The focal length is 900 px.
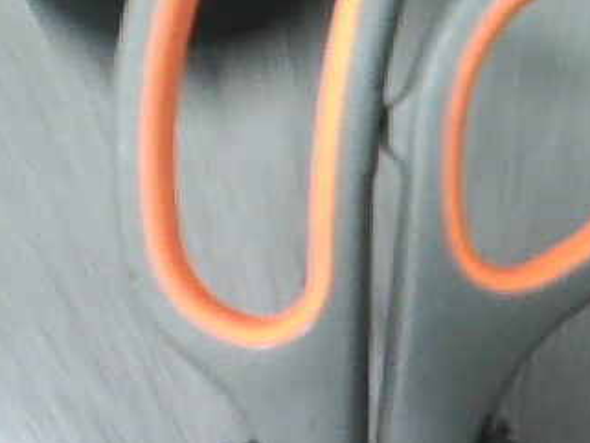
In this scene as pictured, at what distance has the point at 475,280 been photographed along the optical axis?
0.11 m

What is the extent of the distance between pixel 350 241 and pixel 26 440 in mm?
107

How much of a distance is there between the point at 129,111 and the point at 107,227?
86 millimetres

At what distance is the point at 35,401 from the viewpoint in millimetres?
191

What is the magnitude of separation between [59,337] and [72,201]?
0.097 feet

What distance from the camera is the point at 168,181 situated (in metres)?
0.12

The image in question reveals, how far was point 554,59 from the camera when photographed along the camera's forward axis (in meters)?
0.20

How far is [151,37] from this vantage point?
11.7cm

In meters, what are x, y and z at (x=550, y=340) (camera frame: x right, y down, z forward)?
(0.054, 0.025, 0.185)

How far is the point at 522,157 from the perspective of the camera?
197mm

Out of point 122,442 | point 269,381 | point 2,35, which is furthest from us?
point 2,35

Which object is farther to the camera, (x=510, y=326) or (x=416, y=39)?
(x=416, y=39)

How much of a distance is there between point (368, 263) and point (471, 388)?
2.0 cm

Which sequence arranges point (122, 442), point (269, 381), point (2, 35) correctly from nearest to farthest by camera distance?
point (269, 381)
point (122, 442)
point (2, 35)

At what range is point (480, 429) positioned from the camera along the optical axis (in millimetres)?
109

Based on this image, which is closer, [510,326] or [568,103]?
[510,326]

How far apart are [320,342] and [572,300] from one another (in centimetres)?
3.4

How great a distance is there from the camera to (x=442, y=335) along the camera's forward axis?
0.367ft

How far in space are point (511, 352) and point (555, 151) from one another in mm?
93

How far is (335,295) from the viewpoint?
112 millimetres

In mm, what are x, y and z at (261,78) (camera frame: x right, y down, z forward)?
(-7, -32, 204)

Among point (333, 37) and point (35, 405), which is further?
point (35, 405)

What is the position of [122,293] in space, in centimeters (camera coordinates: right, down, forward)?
(-3.7, 1.5, 19.5)
